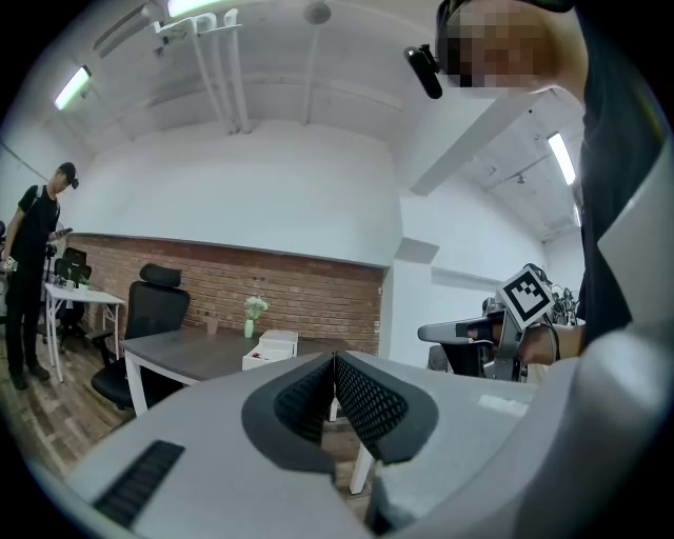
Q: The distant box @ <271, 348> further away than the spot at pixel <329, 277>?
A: no
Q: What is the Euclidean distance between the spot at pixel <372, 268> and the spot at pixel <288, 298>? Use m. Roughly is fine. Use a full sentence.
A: The spot at pixel <372, 268> and the spot at pixel <288, 298> sit about 0.8 m from each other.
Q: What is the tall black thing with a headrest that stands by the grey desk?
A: It is an office chair.
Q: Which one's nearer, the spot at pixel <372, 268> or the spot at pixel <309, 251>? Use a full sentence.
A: Looking at the spot at pixel <372, 268> and the spot at pixel <309, 251>, the camera sits closer to the spot at pixel <309, 251>.
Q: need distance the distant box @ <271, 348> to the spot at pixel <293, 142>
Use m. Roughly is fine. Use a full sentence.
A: As the crow flies, the distant box @ <271, 348> to the spot at pixel <293, 142> is 2.0 m.
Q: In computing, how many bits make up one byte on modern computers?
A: Eight bits
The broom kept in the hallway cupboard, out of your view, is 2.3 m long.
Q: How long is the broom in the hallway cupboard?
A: 2.3 m
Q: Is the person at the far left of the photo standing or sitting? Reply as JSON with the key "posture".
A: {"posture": "standing"}
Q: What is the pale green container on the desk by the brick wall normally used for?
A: Holding flowers
